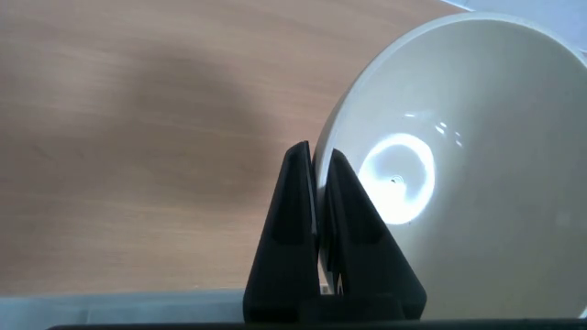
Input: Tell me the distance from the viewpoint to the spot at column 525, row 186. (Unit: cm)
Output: 14.9 centimeters
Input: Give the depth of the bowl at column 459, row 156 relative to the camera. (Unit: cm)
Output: 16.3 centimeters
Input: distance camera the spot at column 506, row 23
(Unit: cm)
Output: 11.4 centimeters
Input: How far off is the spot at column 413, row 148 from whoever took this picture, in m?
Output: 0.164 meters
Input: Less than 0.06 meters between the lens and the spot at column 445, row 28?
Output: no
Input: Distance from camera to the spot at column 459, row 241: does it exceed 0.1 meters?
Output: yes
